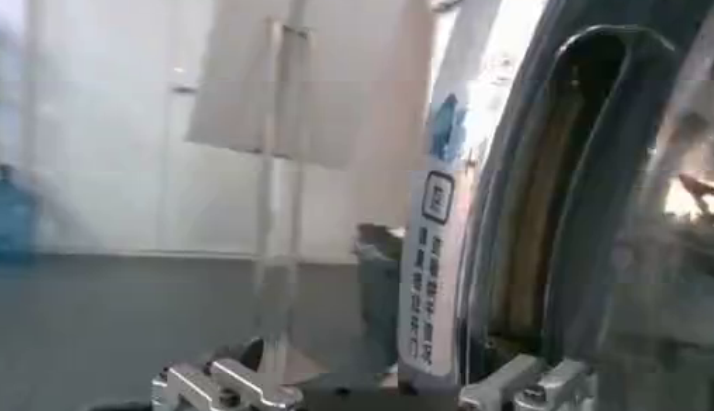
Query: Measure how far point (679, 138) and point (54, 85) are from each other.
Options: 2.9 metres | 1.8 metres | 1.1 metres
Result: 2.9 metres
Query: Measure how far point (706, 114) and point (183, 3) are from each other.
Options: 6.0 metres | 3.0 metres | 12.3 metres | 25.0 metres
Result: 3.0 metres
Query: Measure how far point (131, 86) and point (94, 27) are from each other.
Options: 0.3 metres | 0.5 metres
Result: 0.3 metres
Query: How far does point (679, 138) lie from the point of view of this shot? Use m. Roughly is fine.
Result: 0.2 metres.
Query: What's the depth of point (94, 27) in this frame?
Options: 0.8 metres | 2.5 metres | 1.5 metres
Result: 2.5 metres
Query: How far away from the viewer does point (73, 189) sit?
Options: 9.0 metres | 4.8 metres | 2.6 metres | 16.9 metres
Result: 2.6 metres
